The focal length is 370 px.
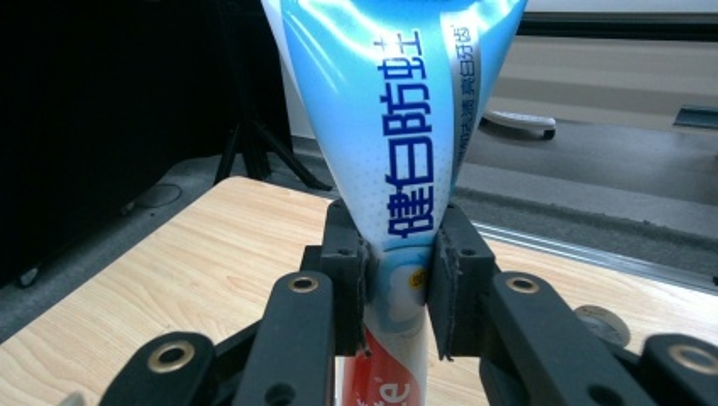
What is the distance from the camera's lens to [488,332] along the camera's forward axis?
0.07 metres

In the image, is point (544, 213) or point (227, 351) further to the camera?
point (544, 213)

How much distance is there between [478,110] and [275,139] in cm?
158.6

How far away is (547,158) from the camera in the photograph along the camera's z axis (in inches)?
67.66

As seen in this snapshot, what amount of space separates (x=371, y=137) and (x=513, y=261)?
0.40 meters

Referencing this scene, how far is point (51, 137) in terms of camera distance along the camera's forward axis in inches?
43.76

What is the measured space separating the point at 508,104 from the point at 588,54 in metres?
0.29

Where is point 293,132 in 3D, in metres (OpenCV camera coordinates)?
(-0.337, -0.365, 1.926)

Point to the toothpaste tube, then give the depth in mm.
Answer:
[398, 170], 76 mm

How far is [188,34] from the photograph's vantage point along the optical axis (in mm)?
1360

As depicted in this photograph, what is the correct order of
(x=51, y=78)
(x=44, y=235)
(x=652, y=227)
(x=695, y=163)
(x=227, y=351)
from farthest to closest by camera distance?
1. (x=695, y=163)
2. (x=652, y=227)
3. (x=44, y=235)
4. (x=51, y=78)
5. (x=227, y=351)

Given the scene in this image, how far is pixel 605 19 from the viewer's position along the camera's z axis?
3.519 feet

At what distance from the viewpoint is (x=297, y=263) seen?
45.0 cm

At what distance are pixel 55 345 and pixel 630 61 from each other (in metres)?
1.51

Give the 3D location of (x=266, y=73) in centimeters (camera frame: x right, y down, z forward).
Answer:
(-39.3, -55.4, 157.7)

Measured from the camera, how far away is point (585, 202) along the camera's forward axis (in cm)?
144.9

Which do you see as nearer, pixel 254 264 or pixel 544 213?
pixel 254 264

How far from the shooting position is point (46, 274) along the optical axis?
1.38m
